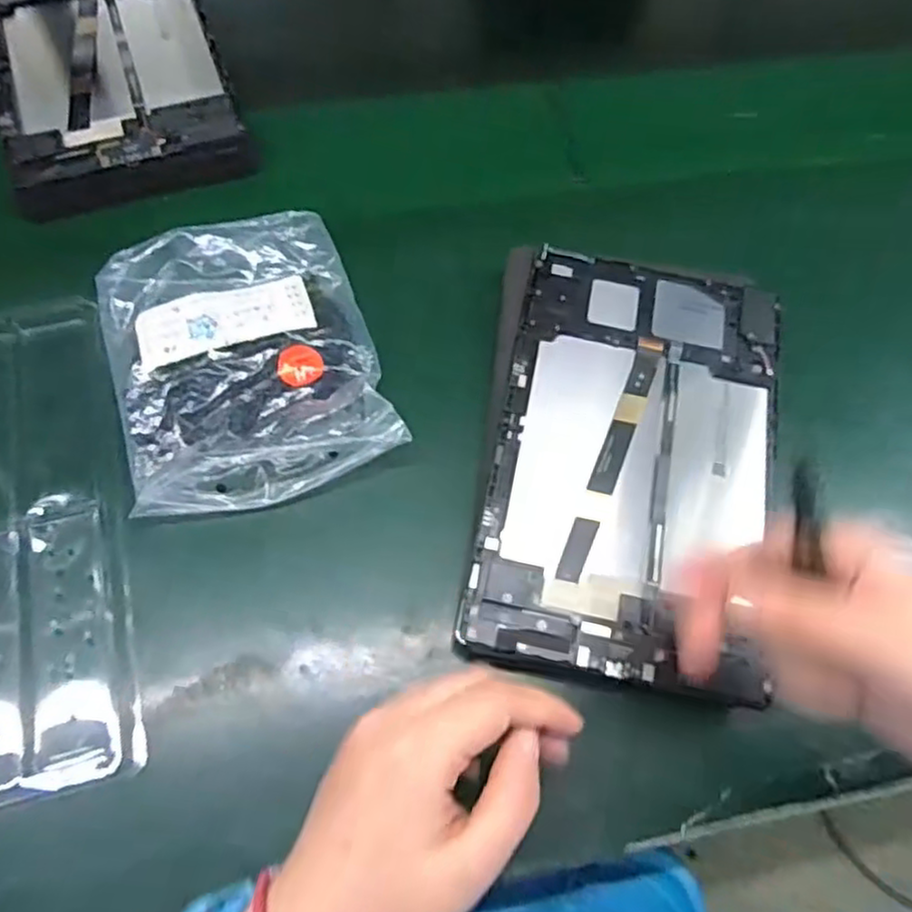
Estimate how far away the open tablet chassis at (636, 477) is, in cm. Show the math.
Edges: (616, 260), (616, 685)
Real span ≈ 22.5 cm
Span in the image = 685 − 260 = 425 px
Focal length ≈ 700 px
Depth = focal length × real span ÷ span in the image = 700 × 22.5 ÷ 425 = 37.1 cm
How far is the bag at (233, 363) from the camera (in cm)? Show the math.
Edges: (227, 221), (273, 506)
Real span ≈ 16.2 cm
Span in the image = √((273 − 227)² + (506 − 221)²) = 289 px
Depth = focal length × real span ÷ span in the image = 700 × 16.2 ÷ 289 = 39.2 cm
